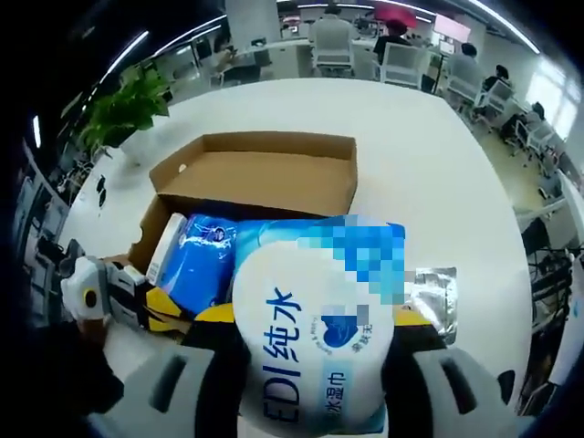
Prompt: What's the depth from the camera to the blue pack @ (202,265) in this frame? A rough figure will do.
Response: Around 20 cm

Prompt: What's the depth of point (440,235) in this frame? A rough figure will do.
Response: Around 26 cm

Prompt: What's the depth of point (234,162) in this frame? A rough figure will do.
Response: Around 29 cm

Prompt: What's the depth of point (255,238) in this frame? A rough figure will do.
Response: Around 10 cm

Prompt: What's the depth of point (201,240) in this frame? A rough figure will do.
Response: Around 22 cm

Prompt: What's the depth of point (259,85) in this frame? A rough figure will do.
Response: Around 67 cm

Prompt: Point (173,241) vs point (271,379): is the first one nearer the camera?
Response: Nope

